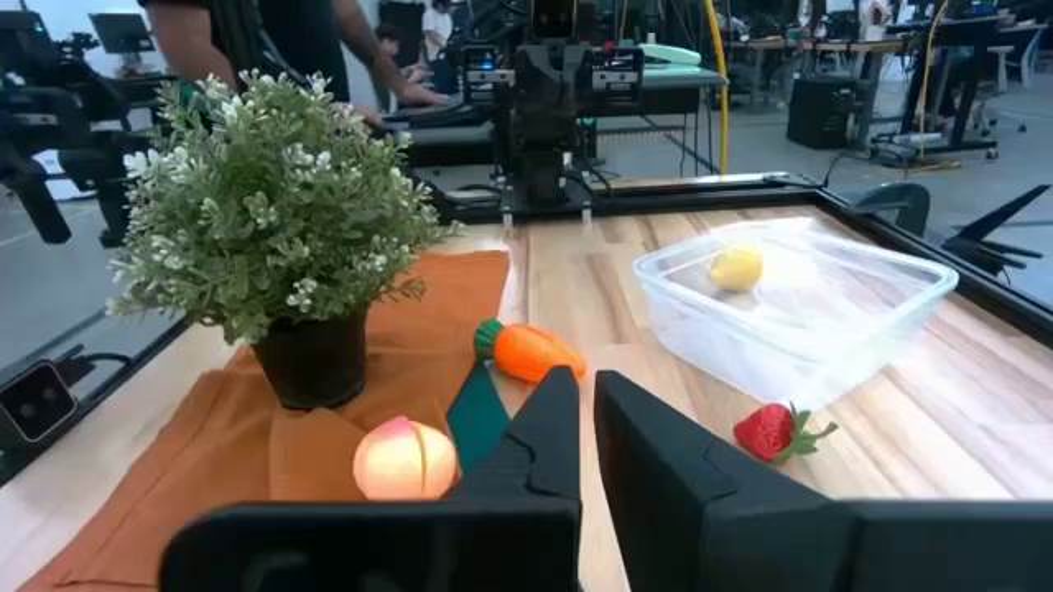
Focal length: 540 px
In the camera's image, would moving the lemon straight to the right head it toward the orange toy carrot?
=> no
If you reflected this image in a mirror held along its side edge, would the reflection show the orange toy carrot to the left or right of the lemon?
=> right
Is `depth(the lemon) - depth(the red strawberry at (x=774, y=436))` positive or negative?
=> positive
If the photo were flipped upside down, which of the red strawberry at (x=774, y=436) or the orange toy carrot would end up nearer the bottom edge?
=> the orange toy carrot
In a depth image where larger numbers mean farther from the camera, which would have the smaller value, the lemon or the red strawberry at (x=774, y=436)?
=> the red strawberry
